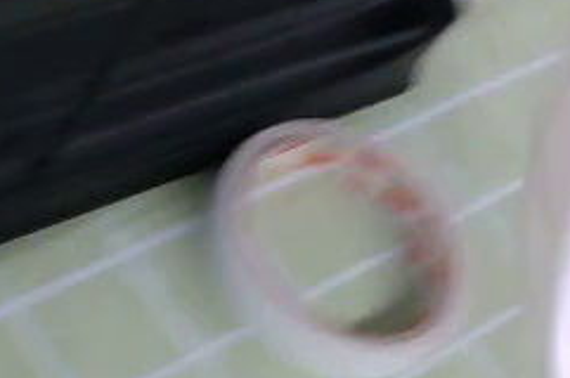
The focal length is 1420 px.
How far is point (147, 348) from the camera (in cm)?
44.9
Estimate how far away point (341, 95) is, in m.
0.514
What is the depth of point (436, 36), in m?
0.524
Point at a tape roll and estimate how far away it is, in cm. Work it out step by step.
Pixel: (355, 357)
Endpoints: (234, 153), (431, 350)
Apparent span = sqrt((431 - 234)**2 + (350 - 153)**2) = 279 px
Physical span ~ 9.3 cm
Distance from the camera = focal length * physical span / apparent span = 1420 * 9.3 / 279 = 47.3 cm
